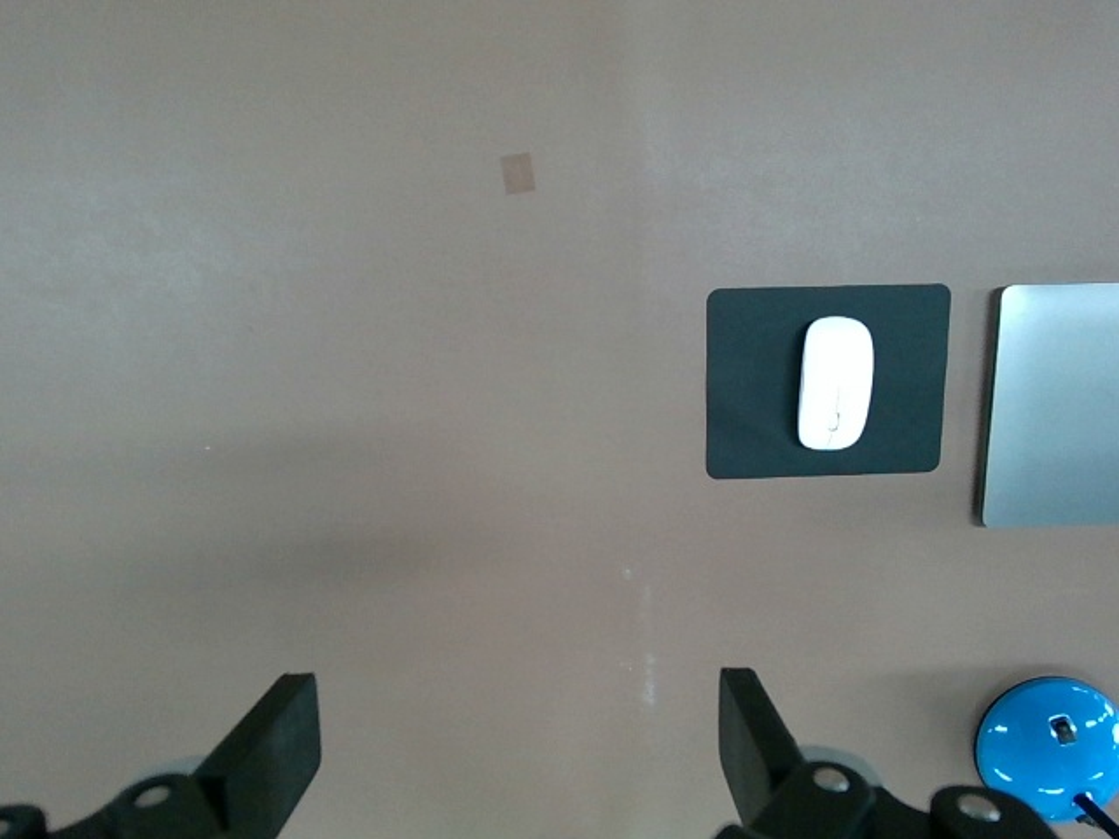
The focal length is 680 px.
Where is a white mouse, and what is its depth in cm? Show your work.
Location: (836, 367)
Edge pixels: (831, 449), (841, 317)
Apparent size = sqrt((841 - 831)**2 + (449 - 317)**2) = 132 px
Physical size ~ 11.1 cm
Depth = focal length * physical size / apparent size = 680 * 11.1 / 132 = 57.2 cm
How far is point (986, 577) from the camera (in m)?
0.61
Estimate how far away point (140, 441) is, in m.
0.57
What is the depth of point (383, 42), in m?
0.52
